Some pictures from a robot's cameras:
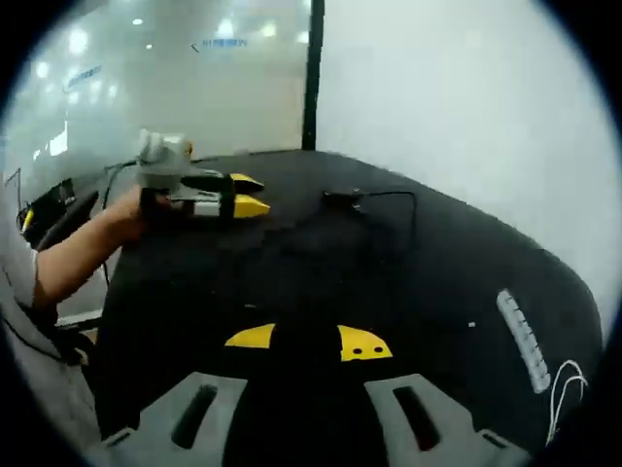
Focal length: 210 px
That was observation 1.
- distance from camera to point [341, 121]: 30.0 in
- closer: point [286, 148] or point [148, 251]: Point [148, 251]
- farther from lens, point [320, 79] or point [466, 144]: Point [320, 79]
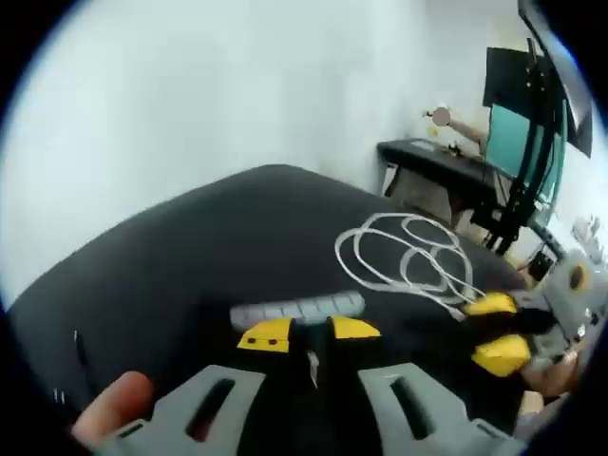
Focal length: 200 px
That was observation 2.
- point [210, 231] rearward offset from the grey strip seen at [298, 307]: 4.0 in
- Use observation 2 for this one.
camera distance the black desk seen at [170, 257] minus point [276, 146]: -11.6 in
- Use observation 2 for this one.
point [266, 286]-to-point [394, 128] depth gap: 31.8 in
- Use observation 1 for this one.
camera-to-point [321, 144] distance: 35.8 in
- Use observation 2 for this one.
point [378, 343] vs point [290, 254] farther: Point [290, 254]
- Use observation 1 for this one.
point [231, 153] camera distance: 32.5 in
